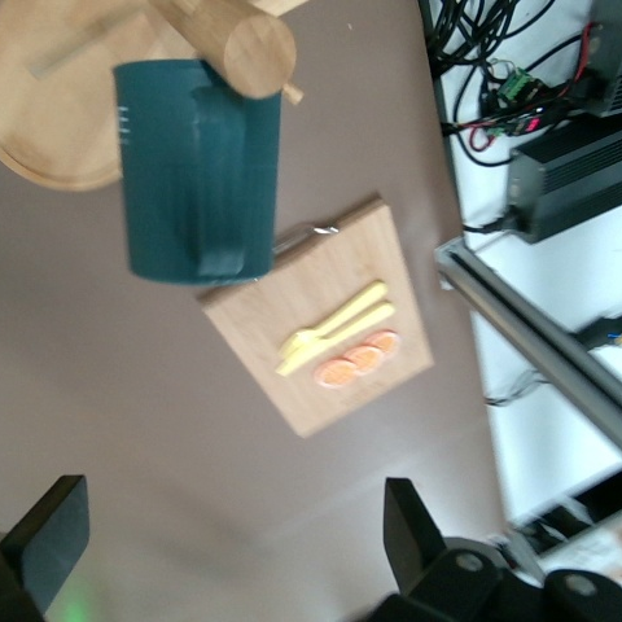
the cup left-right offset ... left 0.013 meters
